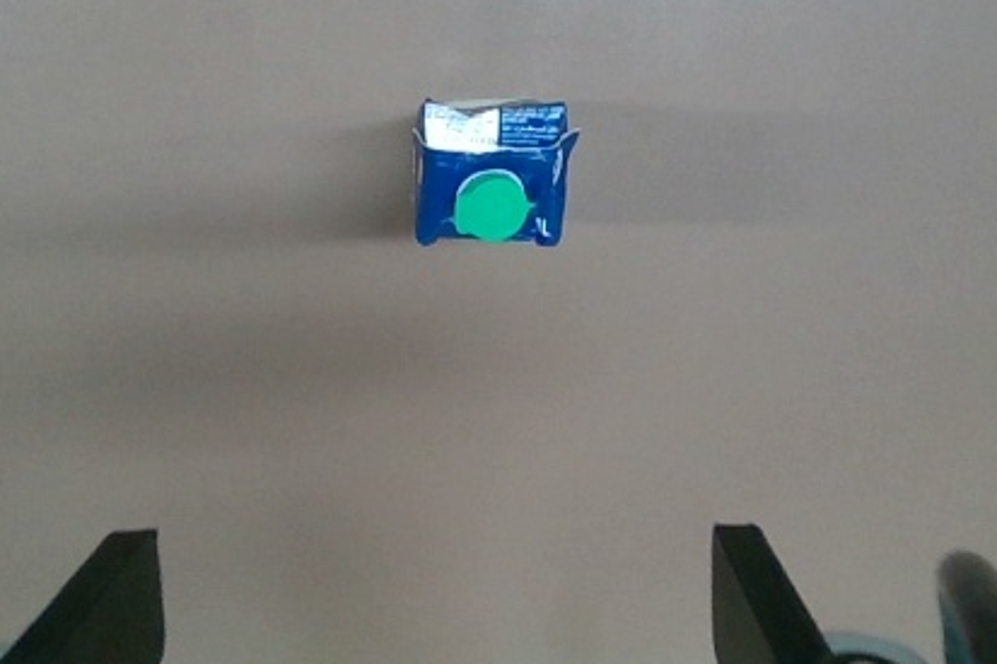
Centering the tool tip on the green cap calls for a sideways translation of 9 mm to the right.
To line up on the green cap, the camera view shows the gripper should go up.
To be level with the green cap, the gripper must still advance 267 mm.
